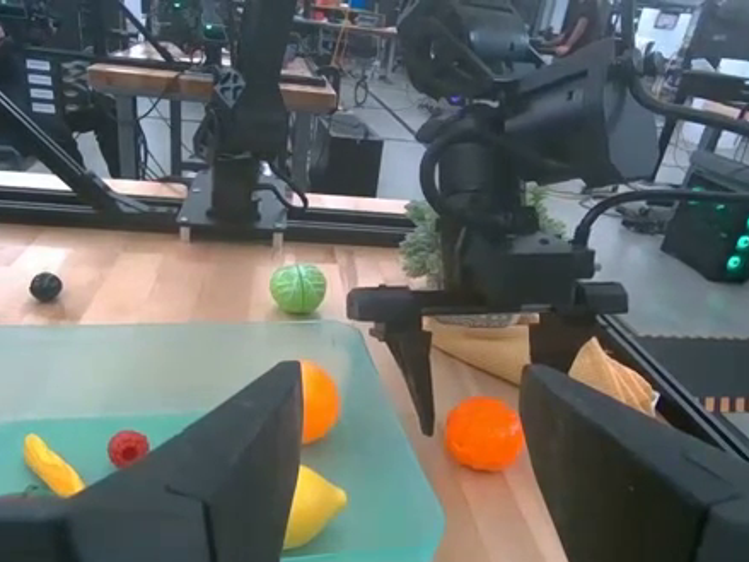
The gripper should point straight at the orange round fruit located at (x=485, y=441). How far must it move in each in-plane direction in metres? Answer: right 0.077 / down 0.154
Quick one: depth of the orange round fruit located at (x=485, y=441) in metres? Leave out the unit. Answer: 0.357
